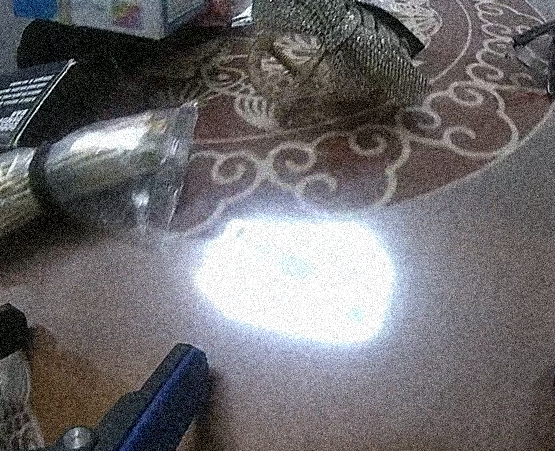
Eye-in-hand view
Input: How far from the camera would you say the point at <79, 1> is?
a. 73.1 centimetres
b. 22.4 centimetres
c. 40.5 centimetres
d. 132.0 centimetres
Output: b.
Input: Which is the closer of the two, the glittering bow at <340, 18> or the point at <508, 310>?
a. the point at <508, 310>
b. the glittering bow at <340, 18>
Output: a.
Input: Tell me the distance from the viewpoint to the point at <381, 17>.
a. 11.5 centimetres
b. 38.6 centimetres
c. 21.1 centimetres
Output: c.
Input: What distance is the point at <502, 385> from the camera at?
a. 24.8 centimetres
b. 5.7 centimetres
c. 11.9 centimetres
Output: c.
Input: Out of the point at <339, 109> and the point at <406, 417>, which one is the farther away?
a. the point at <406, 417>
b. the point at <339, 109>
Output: b.
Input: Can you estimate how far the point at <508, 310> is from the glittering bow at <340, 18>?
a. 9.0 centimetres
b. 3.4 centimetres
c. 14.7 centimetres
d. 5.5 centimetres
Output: c.
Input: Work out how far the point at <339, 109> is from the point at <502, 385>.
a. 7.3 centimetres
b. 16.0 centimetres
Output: b.
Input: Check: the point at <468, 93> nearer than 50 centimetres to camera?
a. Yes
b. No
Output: a.
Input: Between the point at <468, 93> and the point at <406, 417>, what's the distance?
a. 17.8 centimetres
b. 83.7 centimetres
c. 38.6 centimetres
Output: a.
